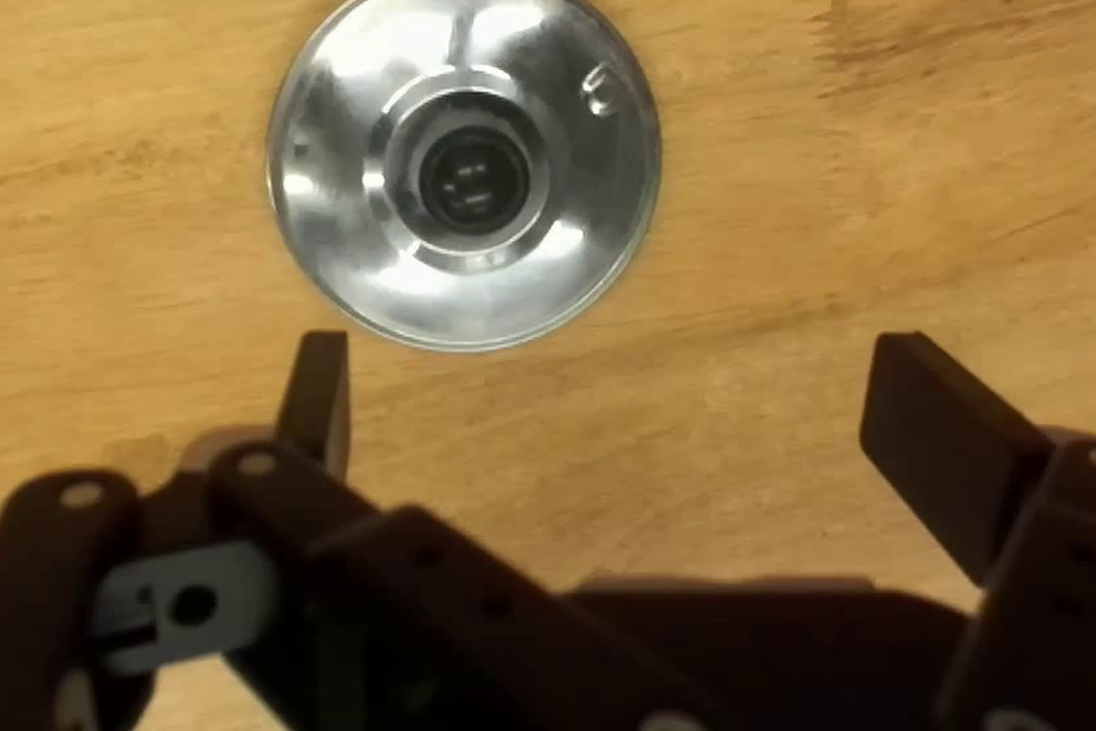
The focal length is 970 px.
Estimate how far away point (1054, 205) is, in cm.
24.6
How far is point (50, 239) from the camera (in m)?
0.24
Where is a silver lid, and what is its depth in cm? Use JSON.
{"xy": [463, 139], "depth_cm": 21.9}
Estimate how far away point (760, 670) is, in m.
0.09
